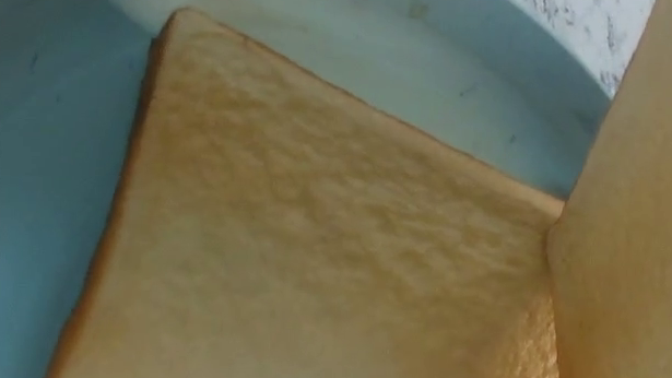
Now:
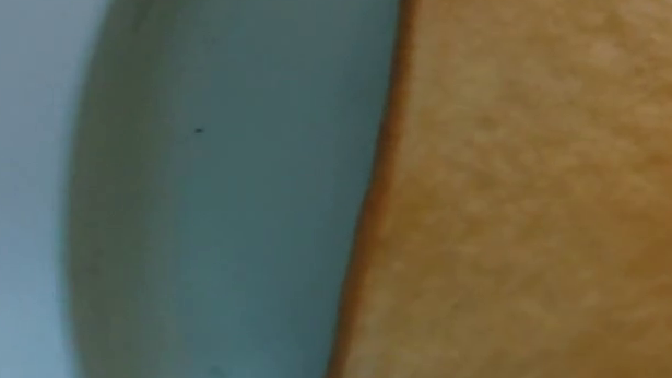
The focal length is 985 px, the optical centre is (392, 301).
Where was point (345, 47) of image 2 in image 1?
[60, 192]
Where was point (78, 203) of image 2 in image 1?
out of view
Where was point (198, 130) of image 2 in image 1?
out of view
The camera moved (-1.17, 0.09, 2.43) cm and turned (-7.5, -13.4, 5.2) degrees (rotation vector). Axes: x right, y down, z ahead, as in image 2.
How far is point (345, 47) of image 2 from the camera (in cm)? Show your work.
In image 1: (60, 192)
Lens distortion: small
Corrected for the turn = (60, 192) rotated by (7.5, 13.4, -5.2) degrees = (284, 87)
Shift in x = 284 - 345 = -61 px
Pixels from centre = 284 - 392 = -108 px
Depth = (focal length × move right - pixels from centre × move ahead) / shift = (985 × (-1.17) - (-108) × 2.43) / (-61) = (-1152.45 - (-262.44)) / (-61) = -890.01 / (-61) = 14.6 cm
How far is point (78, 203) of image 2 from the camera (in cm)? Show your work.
In image 1: out of view, so can't triangulate
Depth by eye ≈ 14.4 cm
